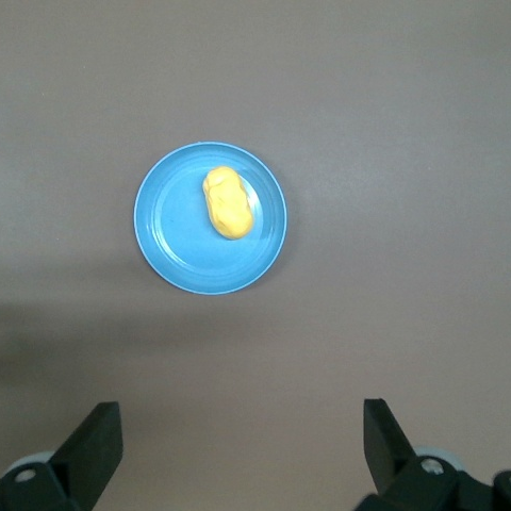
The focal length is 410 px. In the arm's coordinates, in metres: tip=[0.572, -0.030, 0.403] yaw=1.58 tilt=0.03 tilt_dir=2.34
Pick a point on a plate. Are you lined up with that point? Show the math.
Plate: at (183, 247)
Spot straight below the gripper: (251, 275)
Gap right in the picture ≈ -0.090 m
Gap up in the picture ≈ 0.037 m
Picture right, in the arm's axes = (cos(yaw), sin(yaw)) = (cos(1.58), sin(1.58)) = (-0.009, 1.000)
Picture up, in the arm's axes = (-sin(yaw), cos(yaw)) = (-1.000, -0.009)
Move = gap right × picture right + gap up × picture up = -0.090 × (-0.009, 1.000) + 0.037 × (-1.000, -0.009) = (-0.036, -0.090) m
Goal = tip + move = (0.572, -0.030) + (-0.036, -0.090) = (0.536, -0.120) m
Length of the move = √((-0.036)² + (-0.090)²) = 0.097 m
Lined up (within 0.02 m)? 0.097 ≥ 0.02, so no
